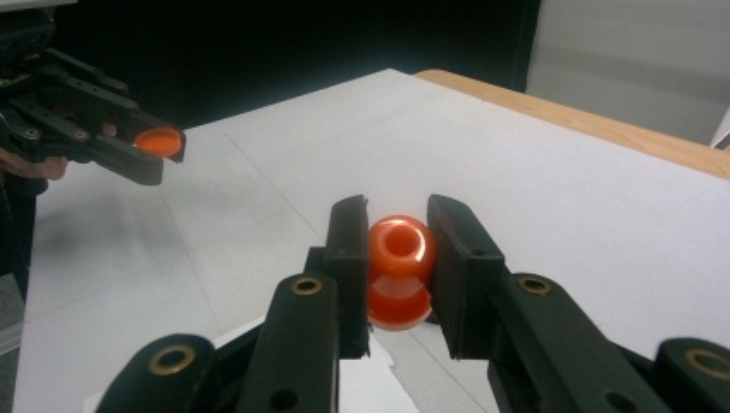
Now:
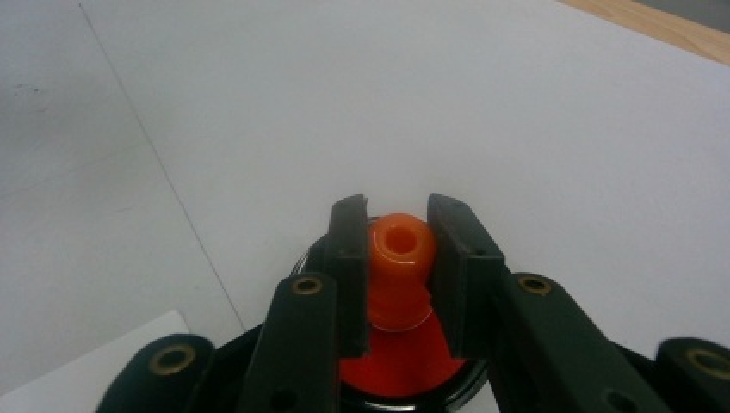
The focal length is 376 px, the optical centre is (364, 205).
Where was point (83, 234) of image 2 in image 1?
[269, 254]
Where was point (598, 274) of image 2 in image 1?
[555, 262]
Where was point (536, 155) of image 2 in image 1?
[519, 206]
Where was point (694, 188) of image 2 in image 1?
[613, 219]
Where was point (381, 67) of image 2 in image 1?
[421, 163]
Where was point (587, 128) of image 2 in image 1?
[550, 190]
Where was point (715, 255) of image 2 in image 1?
[621, 251]
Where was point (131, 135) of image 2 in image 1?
[280, 205]
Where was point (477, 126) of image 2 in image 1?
[483, 192]
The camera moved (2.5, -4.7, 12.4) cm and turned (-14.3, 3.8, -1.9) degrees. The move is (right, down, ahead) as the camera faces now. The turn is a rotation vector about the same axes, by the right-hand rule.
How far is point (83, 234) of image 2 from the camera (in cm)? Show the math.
In image 1: (269, 254)
Lens distortion: small
With the camera's turn undone = (269, 254) rotated by (14.3, -3.8, 1.9) degrees = (242, 156)
Disparity in x = 242 − 83 = 159 px
Pixels from centre = 242 − 364 = -122 px
Depth = (focal length × move right − pixels from centre × move ahead) / disparity = (376 × 2.5 − (-122) × 12.4) / 159 = (940 − (-1512.8)) / 159 = 2452.8 / 159 = 15.4 cm
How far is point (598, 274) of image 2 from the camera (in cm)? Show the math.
In image 1: (555, 262)
Lens distortion: small
With the camera's turn undone = (555, 262) rotated by (14.3, -3.8, 1.9) degrees = (523, 173)
Disparity in y = 173 − 274 = -101 px
Pixels from centre = 173 − 205 = -32 px
Depth = (focal length × move down − pixels from centre × move ahead) / disparity = (376 × (-4.7) − (-32) × 12.4) / (-101) = (-1767.2 − (-396.8)) / (-101) = -1370.4 / (-101) = 13.6 cm
